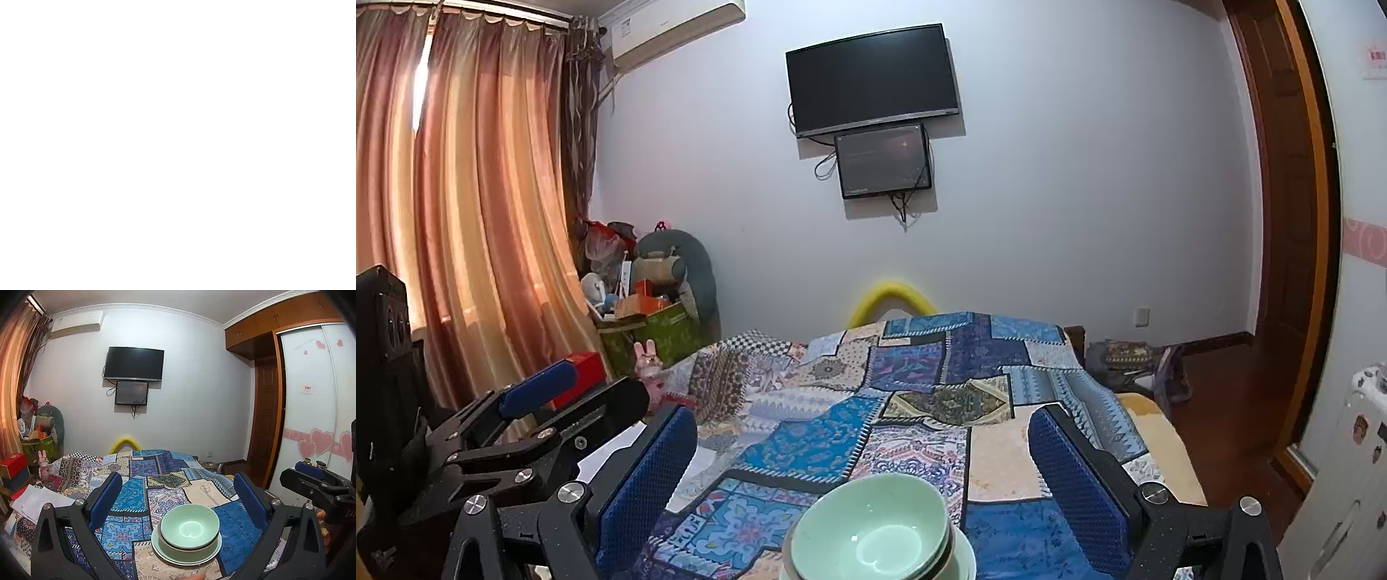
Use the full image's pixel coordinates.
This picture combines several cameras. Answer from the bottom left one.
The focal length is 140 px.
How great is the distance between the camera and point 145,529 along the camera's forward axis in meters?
0.351

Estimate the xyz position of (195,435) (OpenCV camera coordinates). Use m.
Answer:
(0.251, 0.011, 2.027)

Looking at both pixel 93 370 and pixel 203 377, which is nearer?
pixel 93 370

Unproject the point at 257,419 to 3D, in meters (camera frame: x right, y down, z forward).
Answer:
(1.431, -0.264, 2.166)

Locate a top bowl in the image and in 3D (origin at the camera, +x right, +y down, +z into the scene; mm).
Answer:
(189, 525), at (33, 259, 326)

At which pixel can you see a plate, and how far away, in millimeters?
(160, 548), 253 millimeters

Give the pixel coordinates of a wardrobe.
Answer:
(311,406)

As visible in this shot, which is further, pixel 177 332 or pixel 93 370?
pixel 177 332

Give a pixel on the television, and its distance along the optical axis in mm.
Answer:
[134, 364], 1469 mm

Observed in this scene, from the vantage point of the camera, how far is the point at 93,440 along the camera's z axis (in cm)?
153.4

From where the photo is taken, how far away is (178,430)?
191.7 centimetres

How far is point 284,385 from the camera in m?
1.076

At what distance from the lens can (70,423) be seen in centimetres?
137.4

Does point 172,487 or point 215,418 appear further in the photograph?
point 215,418

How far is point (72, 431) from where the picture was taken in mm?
1401

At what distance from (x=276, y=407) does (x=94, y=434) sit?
2695 mm

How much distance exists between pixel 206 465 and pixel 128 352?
181.5 cm

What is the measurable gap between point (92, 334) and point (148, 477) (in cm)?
196.2

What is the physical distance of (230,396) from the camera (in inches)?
83.47

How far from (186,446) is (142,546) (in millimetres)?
1752

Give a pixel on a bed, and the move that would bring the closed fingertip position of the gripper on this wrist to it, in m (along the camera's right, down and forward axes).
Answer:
[169,486], offset (-0.047, 0.229, 0.523)

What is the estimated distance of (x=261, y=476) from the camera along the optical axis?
1.979 metres
